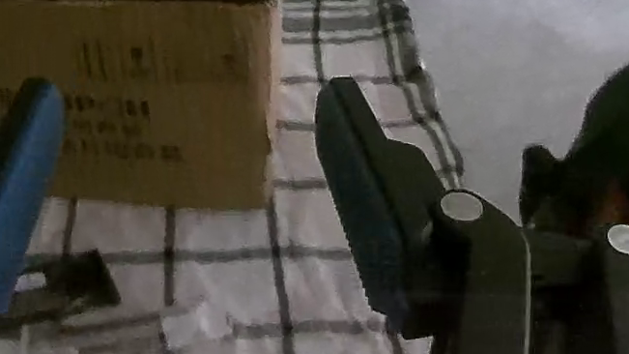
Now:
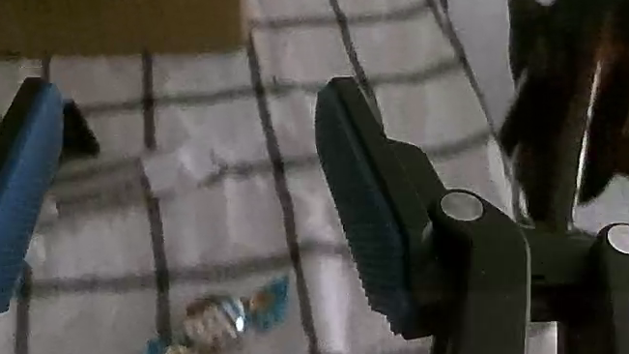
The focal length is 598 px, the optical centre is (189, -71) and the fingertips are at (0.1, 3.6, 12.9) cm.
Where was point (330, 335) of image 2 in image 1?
out of view
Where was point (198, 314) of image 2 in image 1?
out of view
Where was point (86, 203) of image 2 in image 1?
[105, 352]
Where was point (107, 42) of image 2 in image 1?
[134, 193]
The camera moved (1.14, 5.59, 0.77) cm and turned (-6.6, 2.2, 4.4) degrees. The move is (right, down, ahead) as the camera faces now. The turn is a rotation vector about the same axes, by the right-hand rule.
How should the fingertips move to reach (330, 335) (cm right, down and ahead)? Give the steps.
Same point in image 1: out of view, so can't triangulate
Depth ≈ 18.4 cm
Right of the camera ≈ 5.4 cm
Down from the camera ≈ 15.4 cm
From the fingertips = (right, down, depth) − fingertips = (5.4, 15.4, 18.4) − (0.1, 3.6, 12.9) = (5.3, 11.8, 5.5) cm
Would closing now pinch that exact spot? no
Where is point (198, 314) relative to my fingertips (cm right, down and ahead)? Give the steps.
Same point in image 1: out of view, so can't triangulate
Depth ≈ 19.2 cm
Right of the camera ≈ 0.3 cm
Down from the camera ≈ 14.6 cm
From the fingertips = (right, down, depth) − fingertips = (0.3, 14.6, 19.2) − (0.1, 3.6, 12.9) = (0.2, 11.0, 6.3) cm
Would closing now pinch that exact spot? no
